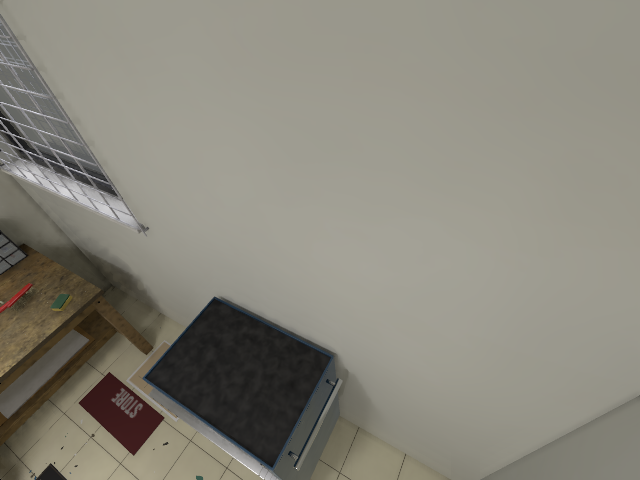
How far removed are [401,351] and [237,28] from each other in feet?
3.320

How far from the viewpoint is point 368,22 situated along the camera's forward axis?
1.561 ft

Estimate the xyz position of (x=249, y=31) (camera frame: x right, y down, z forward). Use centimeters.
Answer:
(-12.5, -37.0, 58.0)

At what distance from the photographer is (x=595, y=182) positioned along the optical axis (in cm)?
47.1

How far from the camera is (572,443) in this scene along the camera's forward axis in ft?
2.955

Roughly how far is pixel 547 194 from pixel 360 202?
343 millimetres

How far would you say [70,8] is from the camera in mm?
769

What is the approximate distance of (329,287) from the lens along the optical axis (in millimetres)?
1055

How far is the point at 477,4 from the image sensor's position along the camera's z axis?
1.320 ft

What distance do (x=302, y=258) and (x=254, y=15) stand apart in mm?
639

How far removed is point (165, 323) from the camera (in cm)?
268.0

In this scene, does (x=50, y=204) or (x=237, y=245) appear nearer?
(x=237, y=245)

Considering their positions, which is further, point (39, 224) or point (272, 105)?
point (39, 224)

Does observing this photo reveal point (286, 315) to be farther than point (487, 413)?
Yes

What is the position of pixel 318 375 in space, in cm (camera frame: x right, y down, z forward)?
(-0.6, 55.8, 134.8)

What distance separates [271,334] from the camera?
149.0cm

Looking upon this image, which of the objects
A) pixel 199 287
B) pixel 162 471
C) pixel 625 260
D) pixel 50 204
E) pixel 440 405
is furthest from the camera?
pixel 50 204

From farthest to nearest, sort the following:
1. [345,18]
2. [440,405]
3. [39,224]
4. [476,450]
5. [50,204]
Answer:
[39,224], [50,204], [476,450], [440,405], [345,18]

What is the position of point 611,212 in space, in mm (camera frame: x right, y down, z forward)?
(434, -41, 487)

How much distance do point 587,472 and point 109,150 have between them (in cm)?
169.9

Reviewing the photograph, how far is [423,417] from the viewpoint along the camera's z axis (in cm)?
141.5

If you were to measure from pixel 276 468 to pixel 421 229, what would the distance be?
101.7 cm

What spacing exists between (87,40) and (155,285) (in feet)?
5.509
